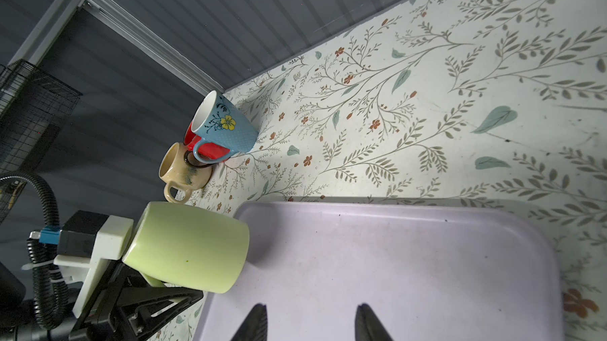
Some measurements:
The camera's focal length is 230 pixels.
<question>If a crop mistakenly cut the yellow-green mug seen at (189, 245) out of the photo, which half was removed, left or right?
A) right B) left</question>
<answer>B) left</answer>
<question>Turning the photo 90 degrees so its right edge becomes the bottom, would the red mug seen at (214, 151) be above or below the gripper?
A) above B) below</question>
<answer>A) above</answer>
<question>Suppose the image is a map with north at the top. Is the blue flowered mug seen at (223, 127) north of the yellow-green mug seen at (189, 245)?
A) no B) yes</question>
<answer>B) yes</answer>
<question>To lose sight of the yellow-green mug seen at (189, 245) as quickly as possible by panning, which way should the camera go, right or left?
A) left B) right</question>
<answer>B) right</answer>
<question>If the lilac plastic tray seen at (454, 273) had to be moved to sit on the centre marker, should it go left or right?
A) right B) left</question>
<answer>B) left</answer>
